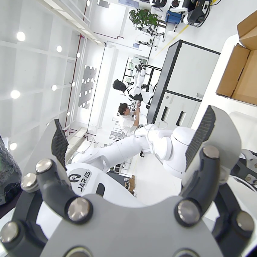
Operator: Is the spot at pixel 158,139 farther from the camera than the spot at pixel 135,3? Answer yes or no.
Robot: No
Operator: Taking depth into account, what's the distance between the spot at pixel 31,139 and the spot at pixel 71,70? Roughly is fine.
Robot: Around 3.0 m, point to point.
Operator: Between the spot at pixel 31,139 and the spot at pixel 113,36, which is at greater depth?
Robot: The spot at pixel 113,36 is the farther one.
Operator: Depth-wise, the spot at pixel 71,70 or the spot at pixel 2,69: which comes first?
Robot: Looks like the spot at pixel 2,69.
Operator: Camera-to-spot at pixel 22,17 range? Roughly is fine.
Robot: Close to 3.1 m.
